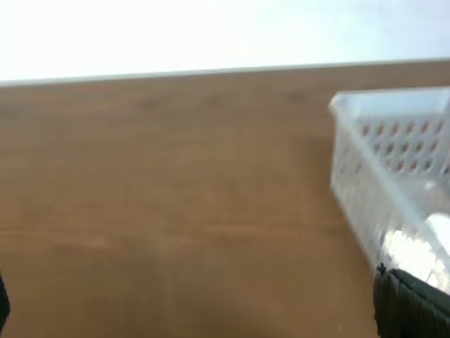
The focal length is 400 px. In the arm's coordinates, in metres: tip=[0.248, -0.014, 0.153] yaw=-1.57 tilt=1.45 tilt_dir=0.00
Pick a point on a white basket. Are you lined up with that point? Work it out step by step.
White basket: at (440, 152)
Where the gripper would land, going straight down: below the image
Gap right in the image ~ 0.227 m
Gap up in the image ~ 0.236 m
Image right, in the arm's axes = (cos(yaw), sin(yaw)) = (cos(-1.57), sin(-1.57)) = (0.001, -1.000)
Image up, in the arm's axes = (-sin(yaw), cos(yaw)) = (1.000, 0.001)
Move = gap right * image right + gap up * image up = 0.227 * (0.001, -1.000) + 0.236 * (1.000, 0.001) = (0.236, -0.227) m
Goal = tip + move = (0.248, -0.014) + (0.236, -0.227) = (0.484, -0.241) m
Length of the move = sqrt(0.236**2 + (-0.227)**2) = 0.327 m
Lined up (within 0.02 m)? 0.327 >= 0.02, so no
